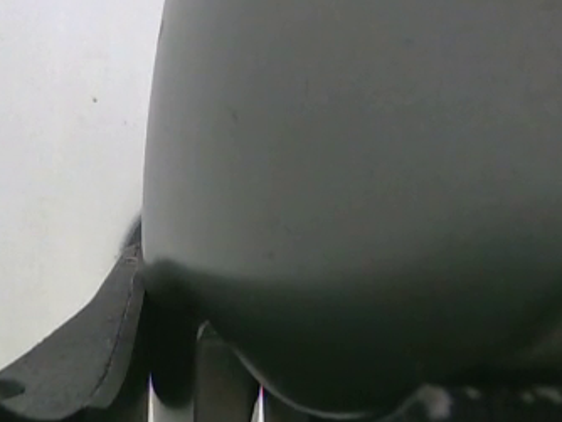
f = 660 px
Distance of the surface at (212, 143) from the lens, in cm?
Approximately 9.1 centimeters.
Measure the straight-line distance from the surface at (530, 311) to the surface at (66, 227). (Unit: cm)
~39.3 centimeters
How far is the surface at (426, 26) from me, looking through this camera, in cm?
Roughly 6.1 centimeters.
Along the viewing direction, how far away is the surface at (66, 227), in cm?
41.4 centimeters or so.
